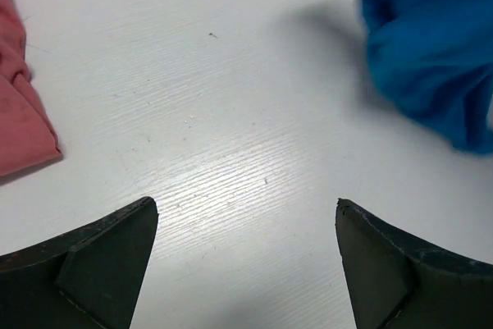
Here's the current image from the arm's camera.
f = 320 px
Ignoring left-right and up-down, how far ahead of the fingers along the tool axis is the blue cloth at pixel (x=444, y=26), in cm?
16.3 cm

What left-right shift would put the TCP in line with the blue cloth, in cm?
right 15.1 cm

